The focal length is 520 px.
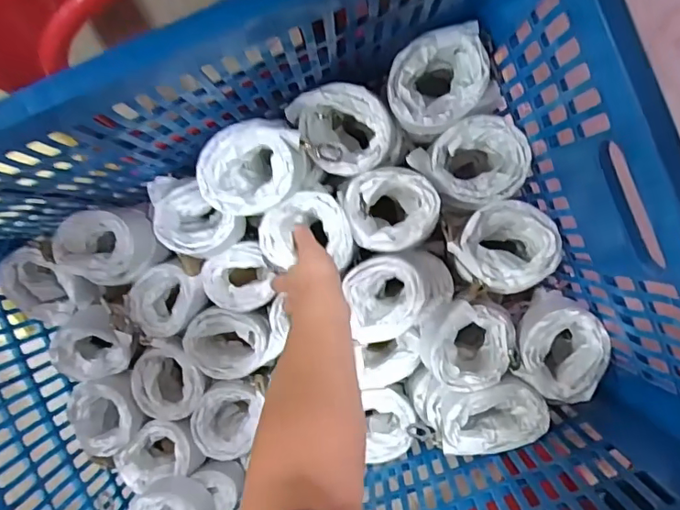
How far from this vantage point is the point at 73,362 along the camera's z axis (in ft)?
2.211

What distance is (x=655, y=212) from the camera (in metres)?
0.374

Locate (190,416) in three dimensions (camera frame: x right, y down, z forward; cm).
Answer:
(-19.7, 21.2, 68.0)

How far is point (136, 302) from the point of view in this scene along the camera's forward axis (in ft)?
2.196

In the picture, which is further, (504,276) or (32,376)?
(32,376)

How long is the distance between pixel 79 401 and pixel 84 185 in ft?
0.981

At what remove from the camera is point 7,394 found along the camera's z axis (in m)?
0.608

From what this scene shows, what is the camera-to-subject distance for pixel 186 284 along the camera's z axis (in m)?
0.643

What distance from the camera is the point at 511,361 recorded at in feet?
1.851

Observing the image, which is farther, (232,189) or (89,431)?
(89,431)

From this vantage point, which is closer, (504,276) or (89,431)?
(504,276)

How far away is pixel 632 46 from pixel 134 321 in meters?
0.604

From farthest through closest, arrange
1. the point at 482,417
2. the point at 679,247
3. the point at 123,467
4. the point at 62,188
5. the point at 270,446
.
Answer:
the point at 123,467 > the point at 482,417 > the point at 62,188 > the point at 679,247 > the point at 270,446

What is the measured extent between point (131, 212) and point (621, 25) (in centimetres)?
54.2

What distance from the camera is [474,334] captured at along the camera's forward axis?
65.5 centimetres

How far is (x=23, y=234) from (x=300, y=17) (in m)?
0.429

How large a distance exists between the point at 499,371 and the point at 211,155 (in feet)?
1.248

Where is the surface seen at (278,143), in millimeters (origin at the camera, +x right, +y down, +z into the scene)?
(-61, -109, 507)

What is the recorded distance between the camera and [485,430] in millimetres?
573

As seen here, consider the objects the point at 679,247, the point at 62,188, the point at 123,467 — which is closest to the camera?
the point at 679,247

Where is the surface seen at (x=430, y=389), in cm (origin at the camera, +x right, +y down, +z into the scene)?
(11.4, 16.9, 65.3)

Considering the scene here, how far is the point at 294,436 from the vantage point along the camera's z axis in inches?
13.34

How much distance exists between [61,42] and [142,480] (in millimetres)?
553
